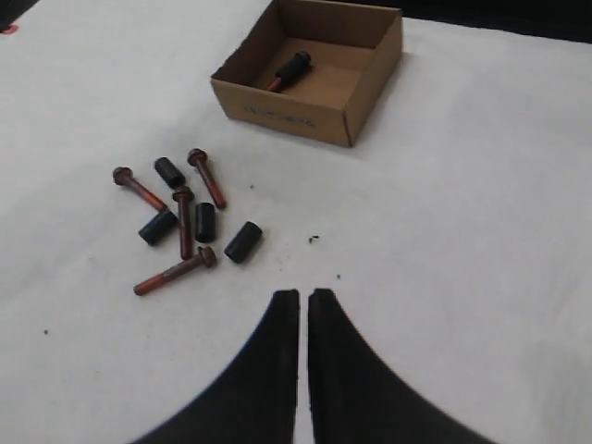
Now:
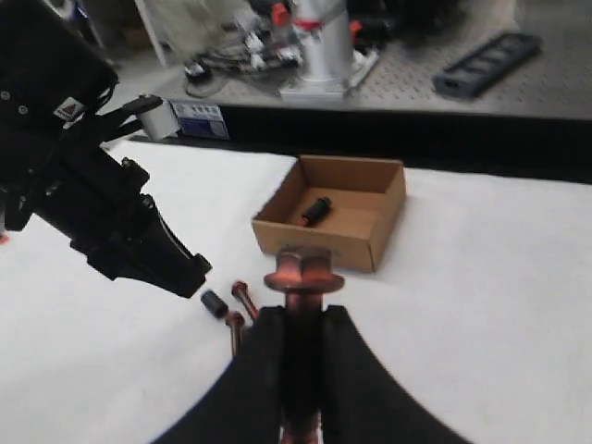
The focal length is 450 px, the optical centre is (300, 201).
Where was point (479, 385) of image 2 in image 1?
[446, 282]
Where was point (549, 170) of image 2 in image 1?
[582, 29]
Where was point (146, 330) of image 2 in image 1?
[94, 198]
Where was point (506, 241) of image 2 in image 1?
[511, 118]
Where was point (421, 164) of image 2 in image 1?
[427, 13]
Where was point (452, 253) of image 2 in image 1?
[444, 129]
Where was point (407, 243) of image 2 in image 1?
[394, 114]
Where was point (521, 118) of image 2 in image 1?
out of view
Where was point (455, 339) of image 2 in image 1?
[429, 229]
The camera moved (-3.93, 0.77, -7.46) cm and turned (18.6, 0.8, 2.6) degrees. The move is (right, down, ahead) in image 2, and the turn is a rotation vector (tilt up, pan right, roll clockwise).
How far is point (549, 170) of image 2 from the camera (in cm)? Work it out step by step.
Match in image 1: (582, 29)
Lens distortion: small
Without the rotation = (582, 29) rotated by (-18.6, -0.8, -2.6) degrees = (550, 172)
Parallax in y = 172 - 170 = 2 px, too small to triangulate
Depth by eye: about 57.7 cm
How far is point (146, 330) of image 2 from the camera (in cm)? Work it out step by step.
Match in image 1: (94, 198)
Lens distortion: small
Without the rotation = (94, 198) rotated by (-18.6, -0.8, -2.6) degrees = (78, 360)
Parallax in x = 78 - 146 = -68 px
Pixels from centre = 78 - 300 = -222 px
Depth = (focal length * move right - pixels from centre * move ahead) / parallax = (450 * (-3.93) - (-222) * (-7.46)) / (-68) = (-1768.5 - 1656.12) / (-68) = -3424.62 / (-68) = 50.4 cm
